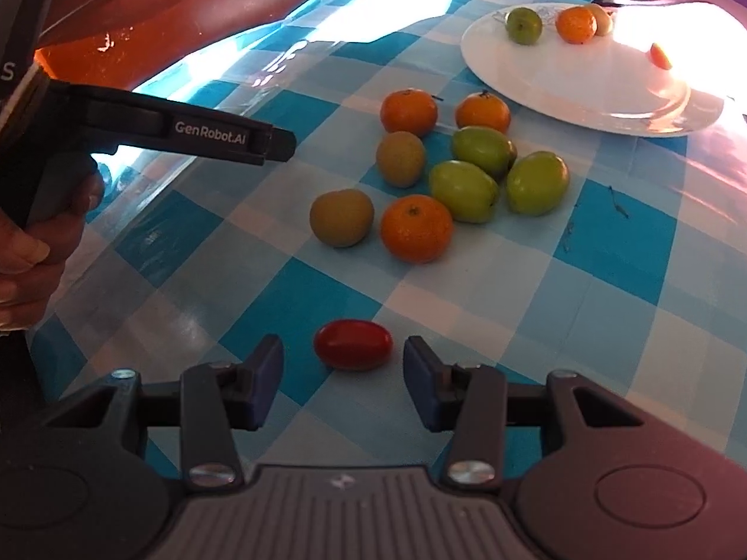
Would the left arm have the shorter reach to the plate at x=604, y=82, if arms stood at the photo's left and right edges?
[1] yes [2] no
=> [2]
If the green fruit at x=463, y=187 and the red tomato at x=345, y=344 were packed in a box in reverse order from how the photo shows them, which side would the red tomato at x=345, y=344 be on, right or left?
[1] left [2] right
=> [2]
A person faces the camera. To push the red tomato at x=345, y=344 toward the green fruit at x=463, y=187, which way should they slide it, their right or left?
[1] left [2] right
=> [1]
